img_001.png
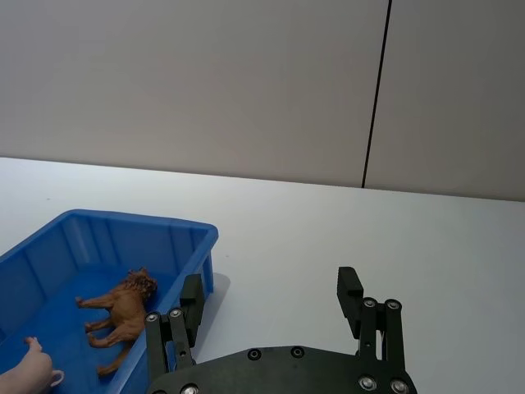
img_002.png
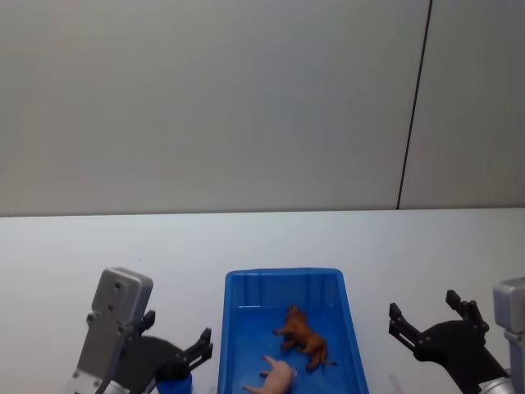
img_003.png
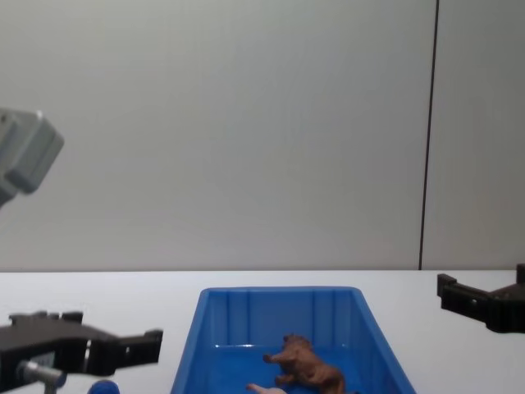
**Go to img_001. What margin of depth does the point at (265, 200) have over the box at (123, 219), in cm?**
17.5 centimeters

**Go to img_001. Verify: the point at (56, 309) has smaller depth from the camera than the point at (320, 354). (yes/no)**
No

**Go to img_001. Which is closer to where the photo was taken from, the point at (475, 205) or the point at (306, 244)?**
The point at (306, 244)

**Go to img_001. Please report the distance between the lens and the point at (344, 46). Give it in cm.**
45.7 centimeters

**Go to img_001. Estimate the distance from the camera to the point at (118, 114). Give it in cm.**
58.9 centimeters

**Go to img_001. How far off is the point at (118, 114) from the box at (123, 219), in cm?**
32.6 centimeters

